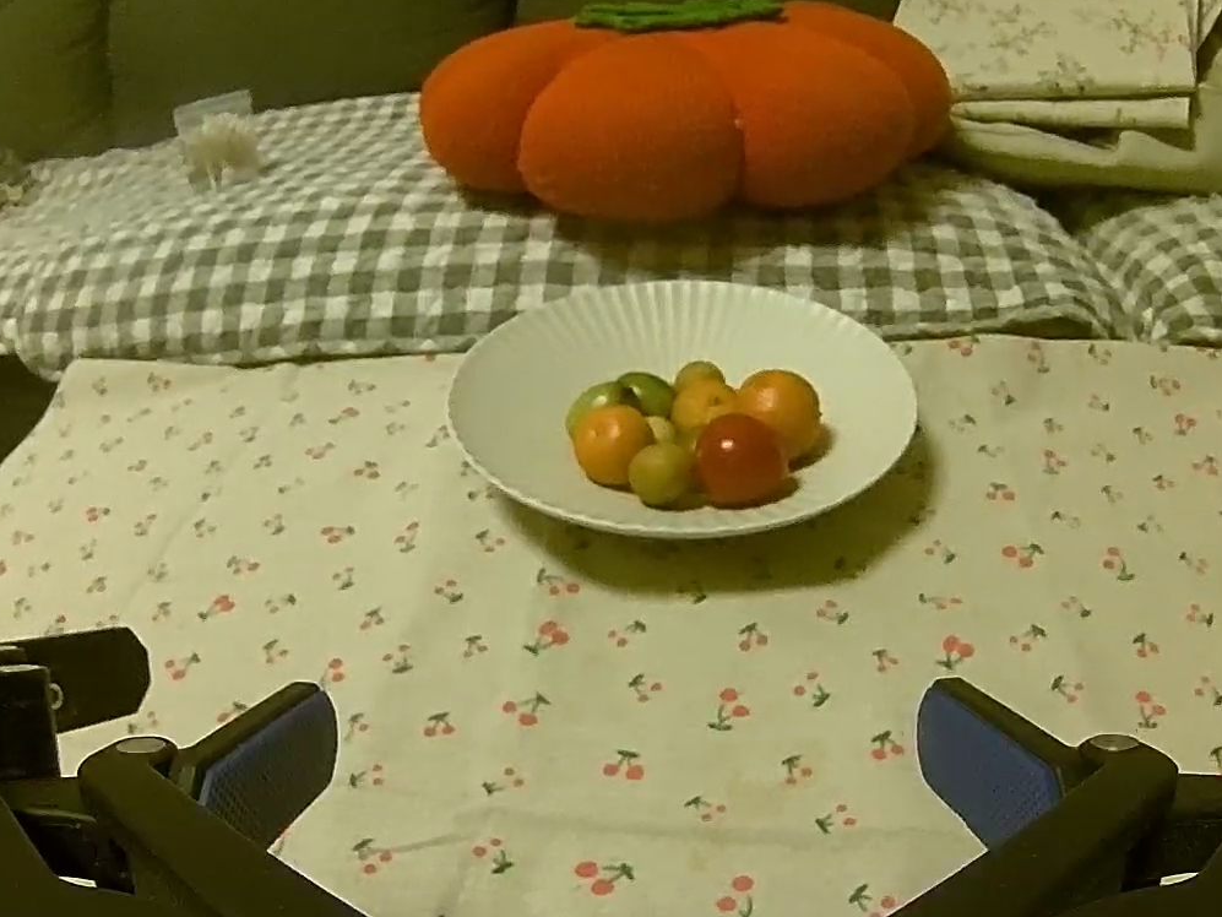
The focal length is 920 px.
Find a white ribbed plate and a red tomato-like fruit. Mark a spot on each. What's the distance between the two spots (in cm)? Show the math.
White ribbed plate: pixel (515, 383), depth ≈ 44.6 cm
Red tomato-like fruit: pixel (739, 455), depth ≈ 36.1 cm
Offset in the image plane ≈ 10.6 cm
Depth offset = 44.6 - 36.1 = 8.5 cm
Distance = √(offset in the image plane² + depth offset²) = √(10.6² + 8.5²) = 13.6 cm
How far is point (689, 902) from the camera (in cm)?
24.8
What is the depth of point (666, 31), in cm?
54.5
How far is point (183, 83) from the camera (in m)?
1.011
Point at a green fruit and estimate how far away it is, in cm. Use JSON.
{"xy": [603, 394], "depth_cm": 42.1}
